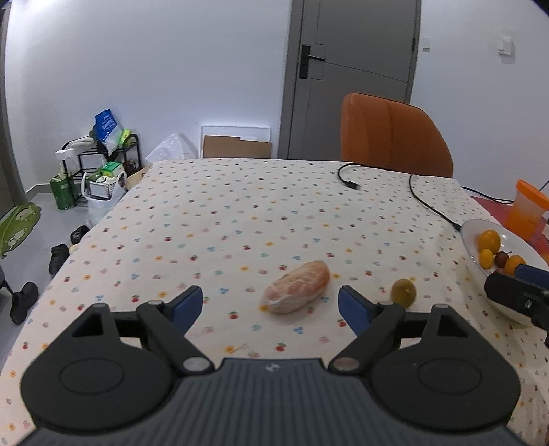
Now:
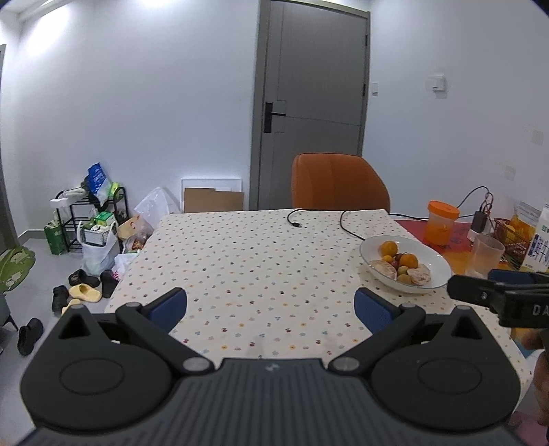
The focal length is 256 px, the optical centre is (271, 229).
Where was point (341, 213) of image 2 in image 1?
[408, 176]
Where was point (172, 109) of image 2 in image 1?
[193, 49]
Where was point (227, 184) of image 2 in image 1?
[254, 132]
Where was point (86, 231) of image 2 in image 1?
[91, 183]
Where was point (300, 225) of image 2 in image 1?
[358, 187]
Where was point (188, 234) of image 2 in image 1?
[183, 189]
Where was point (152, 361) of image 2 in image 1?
on the gripper
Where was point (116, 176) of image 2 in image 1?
[128, 123]
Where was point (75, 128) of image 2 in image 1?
[84, 74]
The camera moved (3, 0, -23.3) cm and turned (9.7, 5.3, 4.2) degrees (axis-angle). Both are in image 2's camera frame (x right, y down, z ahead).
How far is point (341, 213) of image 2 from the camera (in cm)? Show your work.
In image 1: (408, 176)
Lens distortion: too large to triangulate
Estimated depth ~ 77.6 cm
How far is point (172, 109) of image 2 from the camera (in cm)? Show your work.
In image 1: (193, 49)
Lens distortion: too large to triangulate
Estimated depth ~ 160.5 cm
